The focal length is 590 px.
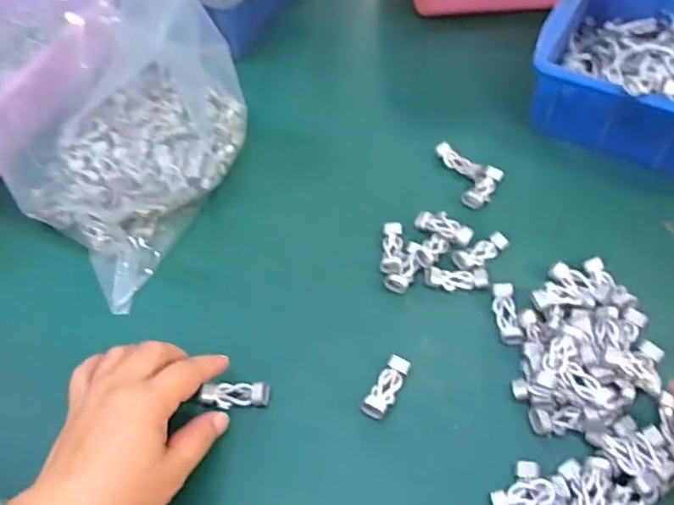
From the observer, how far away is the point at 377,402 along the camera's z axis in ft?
1.246

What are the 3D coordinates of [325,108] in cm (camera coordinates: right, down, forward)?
(-1.1, -13.3, 53.8)

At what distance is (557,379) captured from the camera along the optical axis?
374 mm

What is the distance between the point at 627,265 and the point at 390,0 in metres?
0.392

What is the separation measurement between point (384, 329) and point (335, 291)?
0.046 metres

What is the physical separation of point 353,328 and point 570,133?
0.255 meters

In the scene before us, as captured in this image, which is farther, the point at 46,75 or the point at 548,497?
the point at 46,75

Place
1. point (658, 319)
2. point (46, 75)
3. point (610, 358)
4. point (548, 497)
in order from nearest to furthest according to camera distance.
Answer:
point (548, 497) → point (610, 358) → point (658, 319) → point (46, 75)

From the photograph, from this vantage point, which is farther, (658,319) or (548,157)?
(548,157)

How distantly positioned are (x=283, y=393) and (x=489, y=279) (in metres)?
0.171

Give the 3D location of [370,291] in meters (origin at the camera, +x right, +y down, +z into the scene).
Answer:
(0.025, 0.028, 0.431)

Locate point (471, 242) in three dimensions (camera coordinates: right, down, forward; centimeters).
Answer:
(10.4, -0.7, 45.0)

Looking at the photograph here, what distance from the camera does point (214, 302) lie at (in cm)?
43.1

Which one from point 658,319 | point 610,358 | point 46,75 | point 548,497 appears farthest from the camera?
point 46,75

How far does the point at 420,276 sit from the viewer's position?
1.434ft

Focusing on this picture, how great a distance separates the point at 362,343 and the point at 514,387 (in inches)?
4.12

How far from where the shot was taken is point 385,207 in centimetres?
46.9

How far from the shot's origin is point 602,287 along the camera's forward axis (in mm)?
420

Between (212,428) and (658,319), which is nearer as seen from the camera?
(212,428)

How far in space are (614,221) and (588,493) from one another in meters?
0.221

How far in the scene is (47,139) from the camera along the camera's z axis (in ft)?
1.547

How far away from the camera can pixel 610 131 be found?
47.9cm

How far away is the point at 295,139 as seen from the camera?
509mm
